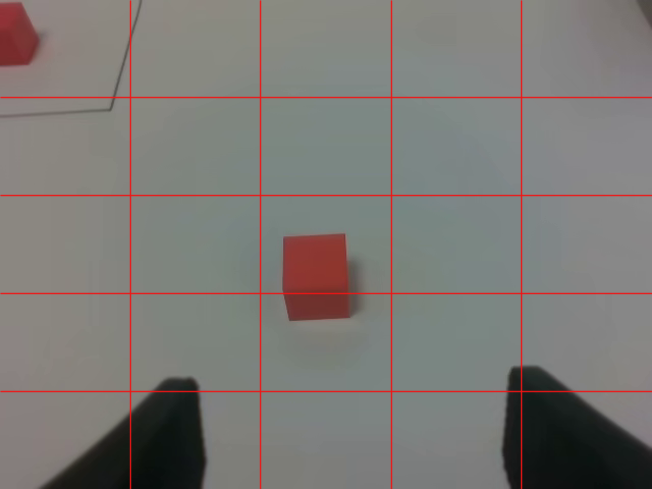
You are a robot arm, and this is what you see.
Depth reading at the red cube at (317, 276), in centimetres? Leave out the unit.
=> 32
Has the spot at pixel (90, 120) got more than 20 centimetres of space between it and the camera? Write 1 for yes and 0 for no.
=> 1
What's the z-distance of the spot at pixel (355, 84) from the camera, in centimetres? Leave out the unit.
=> 49
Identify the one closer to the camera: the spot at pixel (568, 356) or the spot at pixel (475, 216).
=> spot at pixel (568, 356)
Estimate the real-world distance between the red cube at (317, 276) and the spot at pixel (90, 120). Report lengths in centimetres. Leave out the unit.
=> 29
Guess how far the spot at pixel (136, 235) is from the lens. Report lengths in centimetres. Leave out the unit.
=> 40
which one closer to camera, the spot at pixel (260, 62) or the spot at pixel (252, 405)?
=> spot at pixel (252, 405)
